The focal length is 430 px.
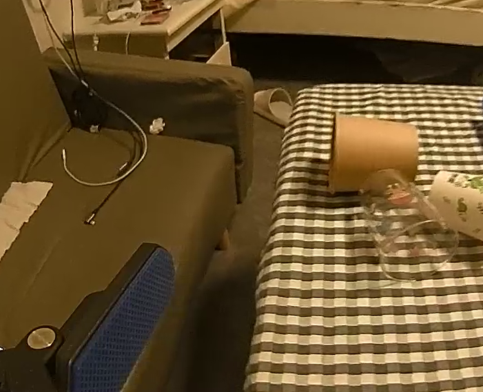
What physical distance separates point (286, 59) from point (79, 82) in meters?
1.047

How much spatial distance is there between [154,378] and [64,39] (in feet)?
3.277

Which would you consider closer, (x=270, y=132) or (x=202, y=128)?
(x=202, y=128)

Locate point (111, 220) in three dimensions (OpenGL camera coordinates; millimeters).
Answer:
(-248, -52, -779)

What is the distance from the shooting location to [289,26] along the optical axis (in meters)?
1.483

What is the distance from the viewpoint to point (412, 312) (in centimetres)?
33.8

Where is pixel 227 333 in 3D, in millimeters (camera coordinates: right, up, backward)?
(-42, -308, -927)

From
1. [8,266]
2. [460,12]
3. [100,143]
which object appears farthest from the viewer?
[460,12]

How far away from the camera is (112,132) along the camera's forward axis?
99.4 centimetres

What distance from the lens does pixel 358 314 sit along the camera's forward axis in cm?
34.8

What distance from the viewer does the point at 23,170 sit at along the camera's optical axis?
2.988 feet

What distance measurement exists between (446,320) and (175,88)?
0.749 m

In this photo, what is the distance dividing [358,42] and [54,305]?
1647 millimetres

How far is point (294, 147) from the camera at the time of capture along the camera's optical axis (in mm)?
530

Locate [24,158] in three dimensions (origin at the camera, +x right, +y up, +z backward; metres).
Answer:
(-0.522, 0.065, -0.914)

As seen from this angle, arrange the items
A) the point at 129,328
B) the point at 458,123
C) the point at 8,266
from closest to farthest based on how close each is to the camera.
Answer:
the point at 129,328 < the point at 458,123 < the point at 8,266

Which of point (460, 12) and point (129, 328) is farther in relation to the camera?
point (460, 12)

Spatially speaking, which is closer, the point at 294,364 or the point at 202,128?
the point at 294,364

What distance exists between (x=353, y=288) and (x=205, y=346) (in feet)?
2.031

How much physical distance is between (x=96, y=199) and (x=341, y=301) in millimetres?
605

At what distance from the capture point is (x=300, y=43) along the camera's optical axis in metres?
1.775

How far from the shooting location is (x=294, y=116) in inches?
23.13

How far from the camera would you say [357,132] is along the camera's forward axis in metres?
0.410
